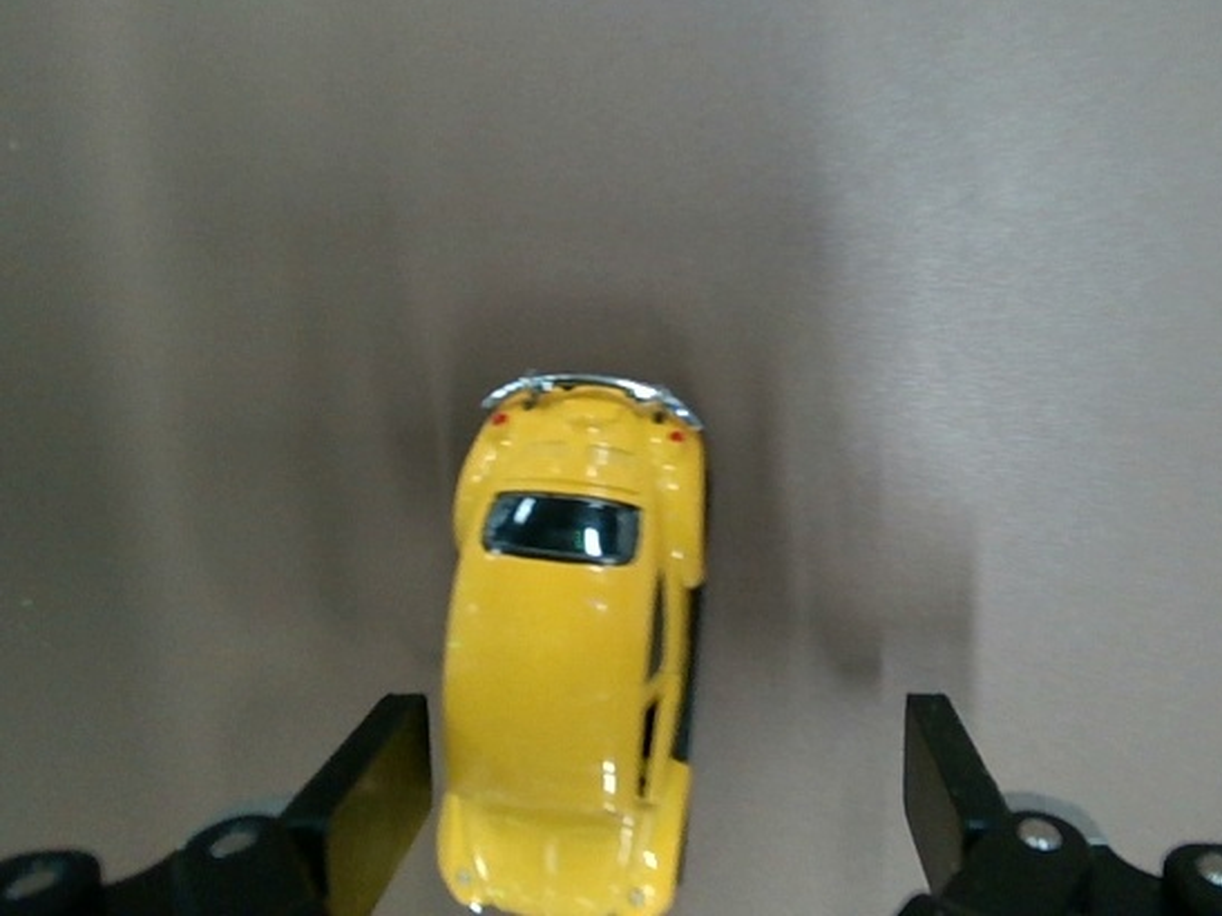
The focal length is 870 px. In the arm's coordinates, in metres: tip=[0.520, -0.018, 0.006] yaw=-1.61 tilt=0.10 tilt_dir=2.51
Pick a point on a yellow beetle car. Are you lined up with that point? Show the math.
Yellow beetle car: pixel (570, 660)
Going straight down, the gripper lands at: (667, 716)
Error right in the picture: about -0.011 m
Error up in the picture: about 0.026 m
Picture right, in the arm's axes = (cos(yaw), sin(yaw)) = (cos(-1.61), sin(-1.61)) = (-0.039, -0.999)
Picture up, in the arm's axes = (-sin(yaw), cos(yaw)) = (0.999, -0.039)
Move = error right * picture right + error up * picture up = -0.011 * (-0.039, -0.999) + 0.026 * (0.999, -0.039) = (0.026, 0.010) m
Target = tip + move = (0.520, -0.018) + (0.026, 0.010) = (0.546, -0.008) m
Distance to move = sqrt(0.026^2 + 0.010^2) = 0.028 m
Lined up (within 0.02 m)? 0.028 >= 0.02, so no
